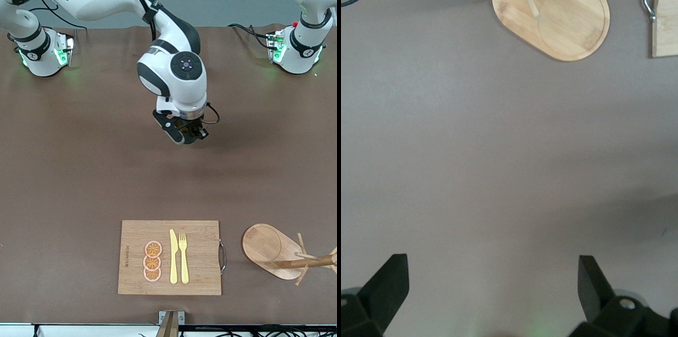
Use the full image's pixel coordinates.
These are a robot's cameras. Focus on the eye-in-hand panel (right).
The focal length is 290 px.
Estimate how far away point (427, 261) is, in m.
0.642
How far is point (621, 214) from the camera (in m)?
0.606
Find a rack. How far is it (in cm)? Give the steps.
Pixel: (557, 16)
Edge pixels: (500, 20), (609, 20)
Apparent size = 609 - 500 = 109 px
Physical size ≈ 19.6 cm
Depth = focal length · physical size / apparent size = 290 · 19.6 / 109 = 52.1 cm
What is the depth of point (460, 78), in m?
0.549
